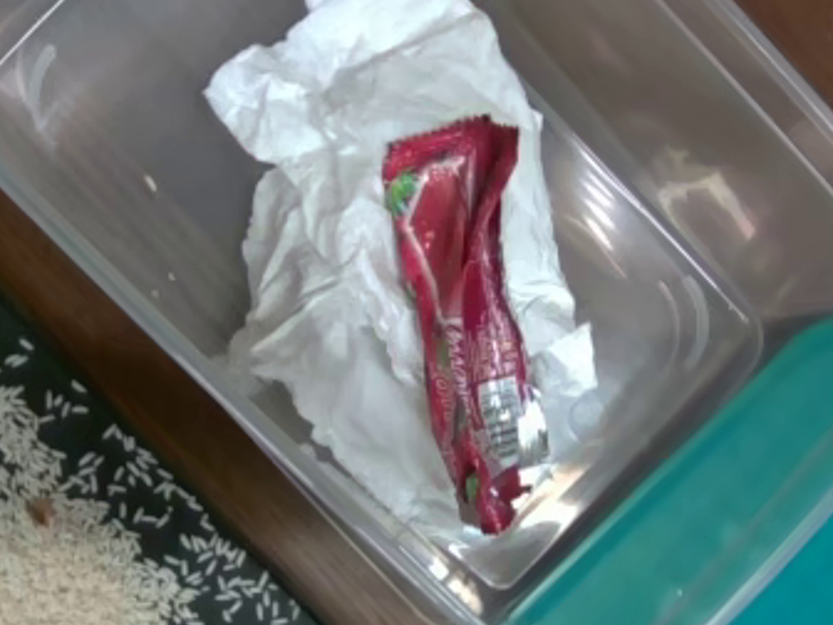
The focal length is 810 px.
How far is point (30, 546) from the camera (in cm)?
31.0
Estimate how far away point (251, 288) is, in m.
0.299
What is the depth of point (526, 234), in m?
0.291
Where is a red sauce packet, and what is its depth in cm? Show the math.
Position in the image: (447, 164)
Edge pixels: (447, 128), (486, 533)
Size in the image = sqrt((486 - 447)**2 + (533 - 128)**2) = 407 px
Real size ~ 13.6 cm
Distance = focal length * real size / size in the image = 810 * 13.6 / 407 = 27.1 cm
